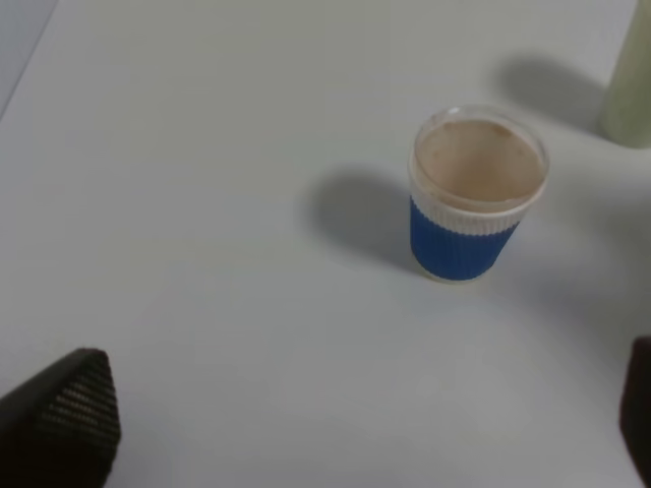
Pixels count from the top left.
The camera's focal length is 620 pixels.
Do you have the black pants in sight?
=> No
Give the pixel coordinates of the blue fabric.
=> I don't see any blue fabric in this image.
